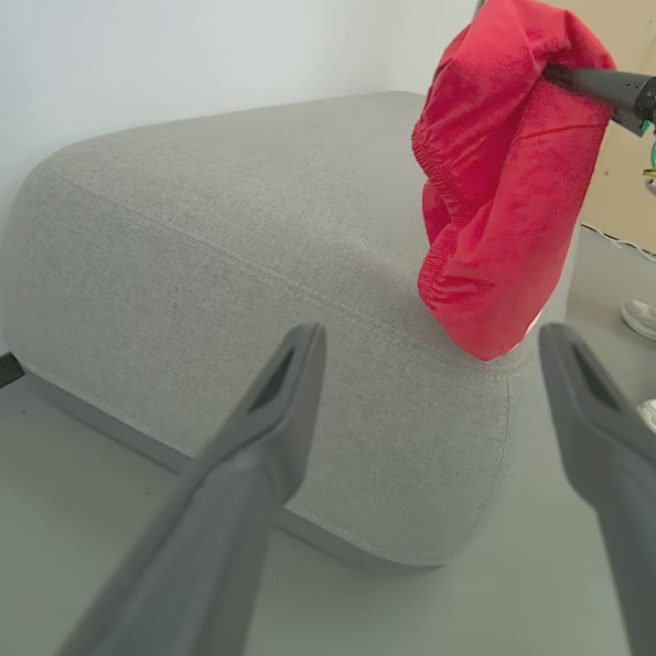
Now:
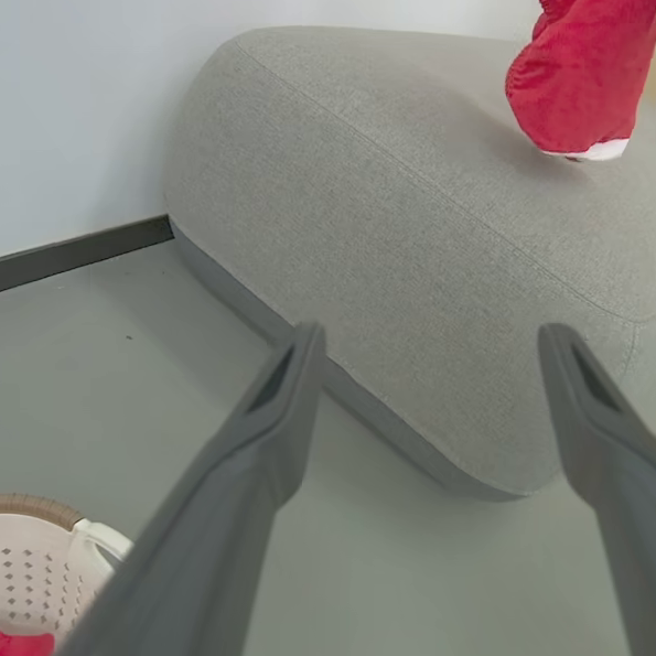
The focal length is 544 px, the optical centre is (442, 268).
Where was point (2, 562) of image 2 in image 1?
out of view
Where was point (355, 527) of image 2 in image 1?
[279, 642]
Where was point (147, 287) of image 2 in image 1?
[6, 435]
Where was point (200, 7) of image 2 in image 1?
[1, 133]
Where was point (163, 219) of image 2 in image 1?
[8, 358]
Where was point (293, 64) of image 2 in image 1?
[112, 178]
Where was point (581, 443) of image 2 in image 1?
on the gripper
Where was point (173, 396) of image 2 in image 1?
[52, 553]
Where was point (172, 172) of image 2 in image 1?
[6, 310]
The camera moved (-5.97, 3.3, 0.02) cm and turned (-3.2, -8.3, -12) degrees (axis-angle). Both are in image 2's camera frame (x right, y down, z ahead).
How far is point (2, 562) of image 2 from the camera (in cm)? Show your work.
Same point in image 1: out of view, so can't triangulate
Estimated depth ≈ 32.8 cm
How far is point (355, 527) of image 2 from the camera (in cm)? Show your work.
Same point in image 1: (279, 642)
Lens distortion: too large to triangulate
Estimated depth ≈ 56.0 cm
